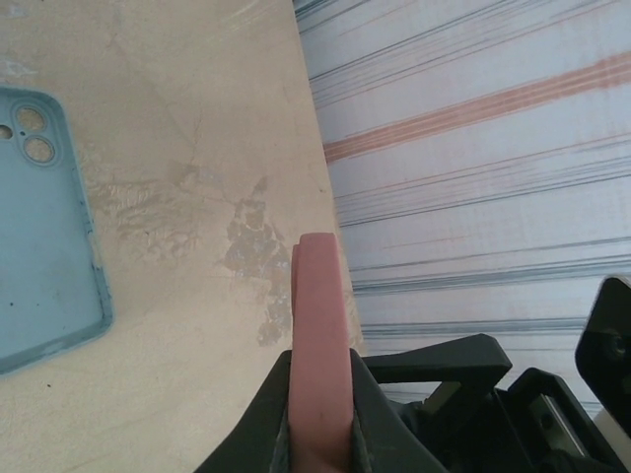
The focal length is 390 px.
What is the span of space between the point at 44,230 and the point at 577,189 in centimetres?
54.2

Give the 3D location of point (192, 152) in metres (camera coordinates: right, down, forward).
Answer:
(-0.102, -0.070, 0.329)

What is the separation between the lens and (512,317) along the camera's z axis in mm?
527

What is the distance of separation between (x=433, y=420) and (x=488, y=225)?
1.373ft

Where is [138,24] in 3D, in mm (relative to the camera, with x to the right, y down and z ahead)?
(-136, -165, 300)

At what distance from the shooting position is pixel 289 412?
0.068 m

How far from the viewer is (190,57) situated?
0.343 metres

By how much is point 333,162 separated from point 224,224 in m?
0.304

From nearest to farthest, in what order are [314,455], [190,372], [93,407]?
[314,455] < [93,407] < [190,372]

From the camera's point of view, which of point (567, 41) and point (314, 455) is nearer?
point (314, 455)

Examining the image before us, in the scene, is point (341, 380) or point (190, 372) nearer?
point (341, 380)

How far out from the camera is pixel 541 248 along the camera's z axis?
49.6 centimetres

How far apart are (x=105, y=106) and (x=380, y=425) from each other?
28.2 centimetres

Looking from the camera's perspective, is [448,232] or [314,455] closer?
[314,455]

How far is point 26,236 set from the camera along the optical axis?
0.210m

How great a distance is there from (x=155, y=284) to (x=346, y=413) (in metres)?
0.244

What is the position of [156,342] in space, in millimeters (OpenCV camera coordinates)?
(-111, 77, 273)

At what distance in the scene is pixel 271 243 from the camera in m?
0.407

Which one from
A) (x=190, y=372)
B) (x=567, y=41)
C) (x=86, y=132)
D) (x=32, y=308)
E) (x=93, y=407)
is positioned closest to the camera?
(x=32, y=308)

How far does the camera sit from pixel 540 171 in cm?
48.1

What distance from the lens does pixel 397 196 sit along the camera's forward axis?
0.573 m

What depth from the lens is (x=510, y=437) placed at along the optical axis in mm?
146

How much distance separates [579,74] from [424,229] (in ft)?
0.857
